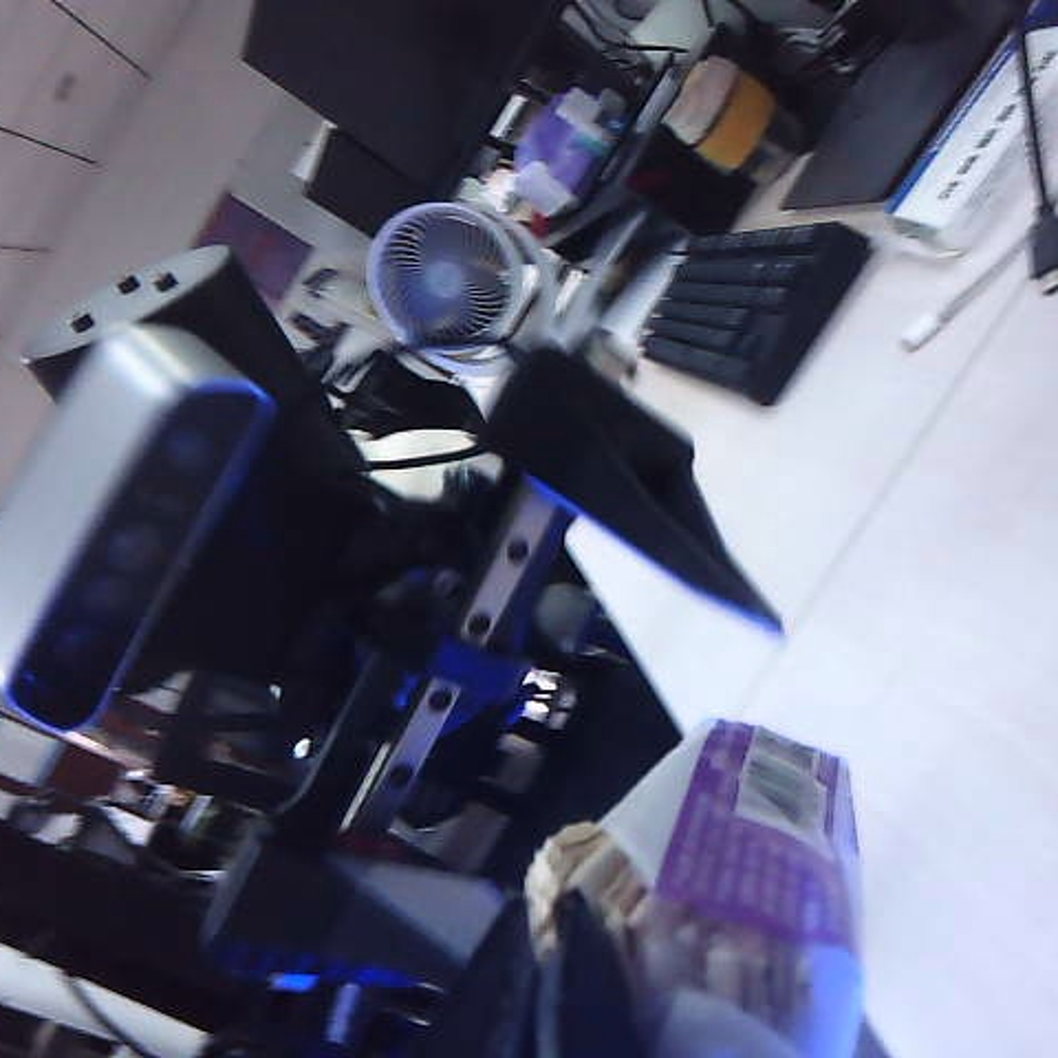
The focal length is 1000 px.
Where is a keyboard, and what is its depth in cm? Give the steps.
Position in the image: (748, 303)
Edges: (709, 380), (790, 228)
Apparent size = sqrt((790 - 709)^2 + (380 - 228)^2) = 172 px
Real size ≈ 12.7 cm
Depth = focal length * real size / apparent size = 1000 * 12.7 / 172 = 73.8 cm
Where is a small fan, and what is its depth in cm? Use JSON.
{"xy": [463, 285], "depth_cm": 136.7}
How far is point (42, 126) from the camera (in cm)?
460.5
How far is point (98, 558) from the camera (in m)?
0.176
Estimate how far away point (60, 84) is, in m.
4.537
